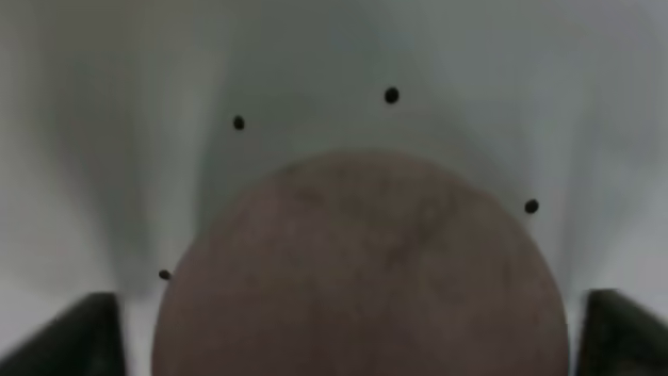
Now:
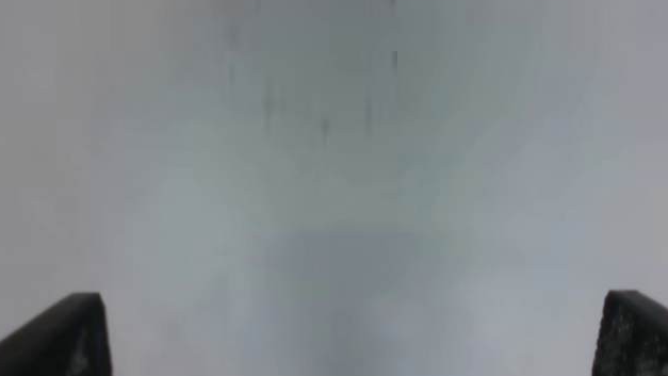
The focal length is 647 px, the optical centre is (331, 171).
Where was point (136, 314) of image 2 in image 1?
out of view
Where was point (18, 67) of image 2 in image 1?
out of view
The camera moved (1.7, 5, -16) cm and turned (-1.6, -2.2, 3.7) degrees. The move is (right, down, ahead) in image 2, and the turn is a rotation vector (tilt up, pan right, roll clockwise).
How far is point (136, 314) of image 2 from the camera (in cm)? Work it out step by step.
In image 1: out of view, so can't triangulate
Depth ≈ 27.4 cm
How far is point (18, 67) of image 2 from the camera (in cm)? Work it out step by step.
In image 1: out of view, so can't triangulate
Depth ≈ 25.0 cm
